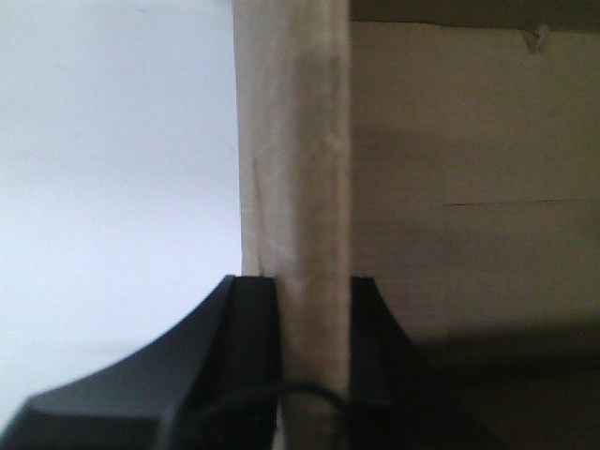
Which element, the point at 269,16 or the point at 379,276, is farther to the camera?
the point at 379,276

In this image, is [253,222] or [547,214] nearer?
[253,222]

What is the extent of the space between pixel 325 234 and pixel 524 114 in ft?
1.114

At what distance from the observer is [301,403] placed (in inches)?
3.09

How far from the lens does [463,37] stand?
35.1cm

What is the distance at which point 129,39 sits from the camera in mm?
424

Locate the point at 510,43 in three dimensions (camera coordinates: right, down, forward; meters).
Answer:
(0.170, -0.124, 0.358)

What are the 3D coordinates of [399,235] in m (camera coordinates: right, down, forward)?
(0.079, 0.022, 0.328)

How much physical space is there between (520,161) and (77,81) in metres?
0.376

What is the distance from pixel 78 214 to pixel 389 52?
0.287 metres

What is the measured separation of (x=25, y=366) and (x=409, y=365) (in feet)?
1.275

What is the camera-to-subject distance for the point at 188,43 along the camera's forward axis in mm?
435

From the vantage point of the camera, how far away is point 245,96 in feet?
0.762

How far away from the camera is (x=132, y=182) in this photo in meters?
0.411

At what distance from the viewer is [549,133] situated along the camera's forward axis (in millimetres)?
356

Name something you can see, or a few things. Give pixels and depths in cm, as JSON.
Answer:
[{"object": "box", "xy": [298, 141], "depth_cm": 7.9}]

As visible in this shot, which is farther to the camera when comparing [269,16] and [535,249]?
[535,249]

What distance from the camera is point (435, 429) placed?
0.199 ft
